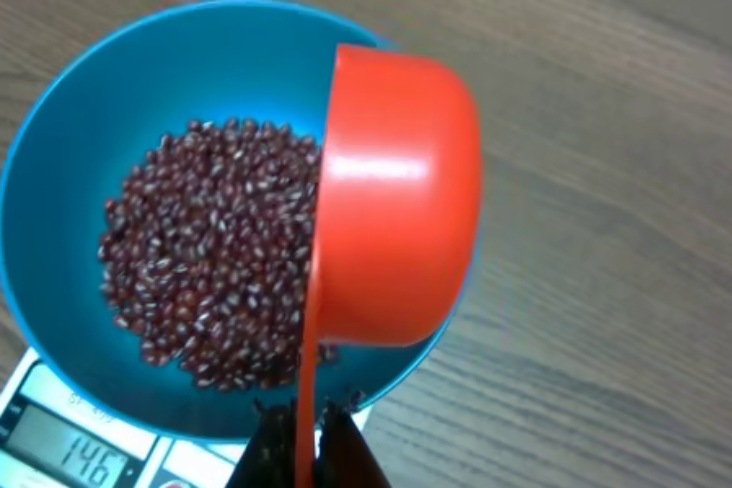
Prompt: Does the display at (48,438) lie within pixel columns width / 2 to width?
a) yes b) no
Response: b

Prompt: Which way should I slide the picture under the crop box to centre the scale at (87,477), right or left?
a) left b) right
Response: b

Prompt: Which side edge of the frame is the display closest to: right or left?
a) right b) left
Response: b

